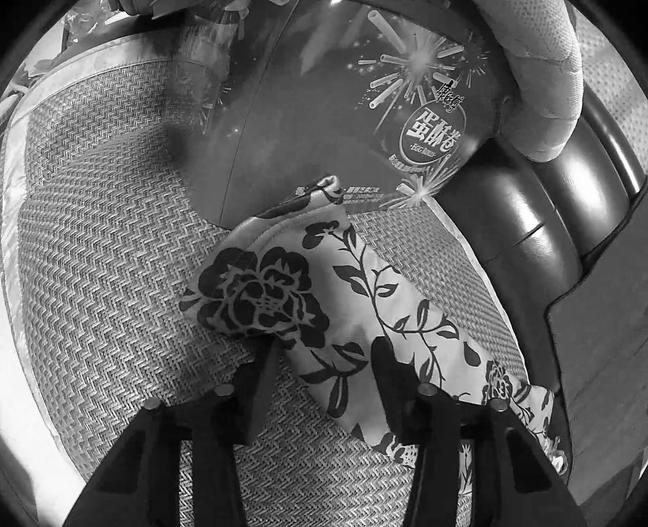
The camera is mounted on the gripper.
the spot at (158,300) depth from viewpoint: 5.6 in
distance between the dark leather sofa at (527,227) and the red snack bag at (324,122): 14.3 in
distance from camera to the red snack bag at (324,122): 4.9 in
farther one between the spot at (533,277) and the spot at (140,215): the spot at (533,277)
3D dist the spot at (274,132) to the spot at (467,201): 12.8 in
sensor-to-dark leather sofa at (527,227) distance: 11.4 in
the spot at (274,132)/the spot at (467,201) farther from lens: the spot at (467,201)
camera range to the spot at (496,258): 12.6 in
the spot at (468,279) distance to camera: 11.0 in
